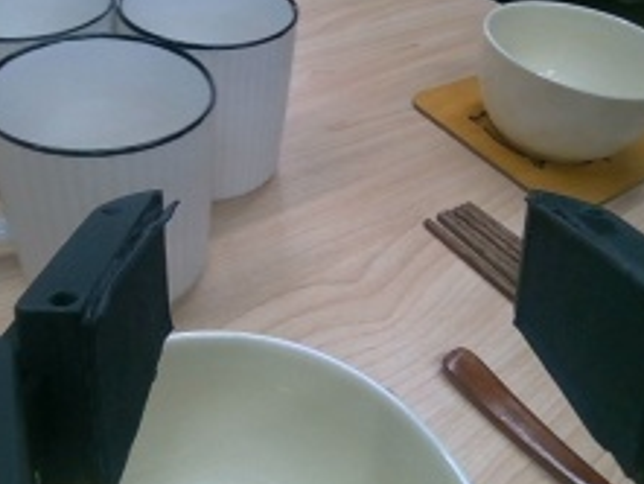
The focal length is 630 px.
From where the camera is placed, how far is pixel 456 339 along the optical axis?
0.296 meters

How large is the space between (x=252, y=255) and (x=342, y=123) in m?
0.134

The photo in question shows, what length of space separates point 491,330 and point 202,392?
16.9cm

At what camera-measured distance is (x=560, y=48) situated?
435 mm

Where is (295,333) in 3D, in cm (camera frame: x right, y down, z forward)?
(-1.2, 4.0, 28.5)

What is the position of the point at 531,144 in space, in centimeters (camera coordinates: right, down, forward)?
(12.5, -5.9, 38.6)

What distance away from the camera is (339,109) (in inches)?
16.55

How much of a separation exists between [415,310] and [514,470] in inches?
3.18

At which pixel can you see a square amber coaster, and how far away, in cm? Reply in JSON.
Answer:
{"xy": [560, 164], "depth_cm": 40.2}

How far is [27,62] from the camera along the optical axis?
245mm

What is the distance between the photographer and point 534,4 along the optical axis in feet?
1.379

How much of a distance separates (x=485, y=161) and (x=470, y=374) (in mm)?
169

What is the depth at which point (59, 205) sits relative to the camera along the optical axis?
219mm

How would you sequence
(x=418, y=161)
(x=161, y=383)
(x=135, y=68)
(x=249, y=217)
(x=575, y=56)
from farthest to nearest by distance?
1. (x=575, y=56)
2. (x=418, y=161)
3. (x=249, y=217)
4. (x=135, y=68)
5. (x=161, y=383)

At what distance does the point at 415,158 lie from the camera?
393 millimetres

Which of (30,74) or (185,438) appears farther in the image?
(30,74)

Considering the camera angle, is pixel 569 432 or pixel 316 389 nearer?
pixel 316 389

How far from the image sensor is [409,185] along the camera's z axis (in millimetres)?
373
